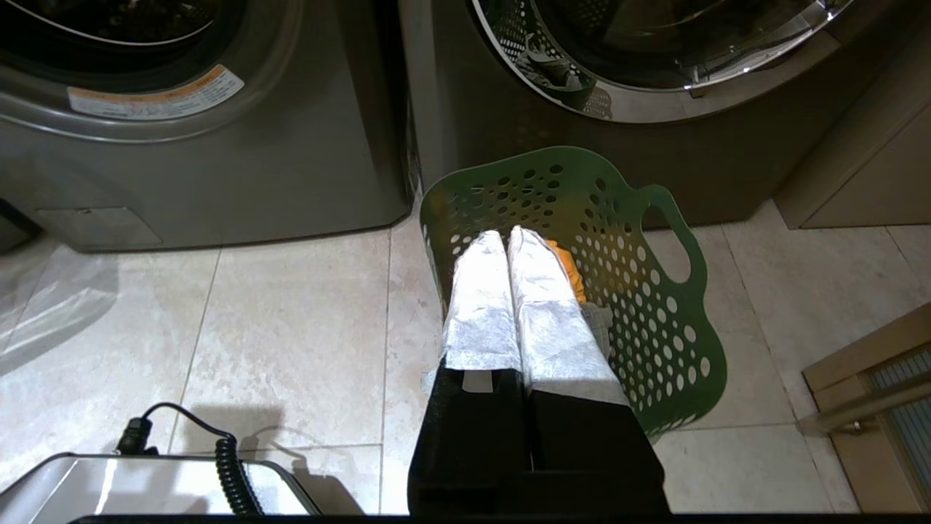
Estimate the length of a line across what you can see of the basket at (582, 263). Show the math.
Real size ~ 38.9 cm
Edge pixels: (451, 174), (726, 360)
Size in pixels = sqrt((726 - 451)**2 + (360 - 174)**2) = 332 px
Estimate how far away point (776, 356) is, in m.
0.805
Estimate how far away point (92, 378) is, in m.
0.781
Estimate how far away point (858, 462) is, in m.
0.676
